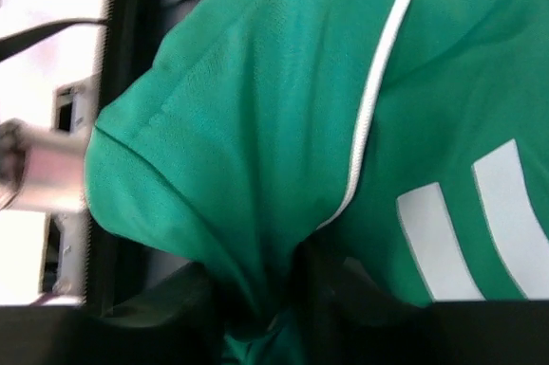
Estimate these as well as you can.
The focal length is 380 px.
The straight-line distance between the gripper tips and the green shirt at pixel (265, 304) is 3.3 cm.
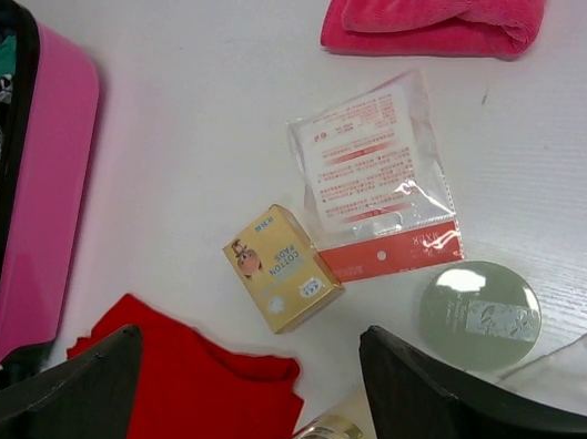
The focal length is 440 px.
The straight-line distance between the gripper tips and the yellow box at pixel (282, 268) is 21.6 cm.
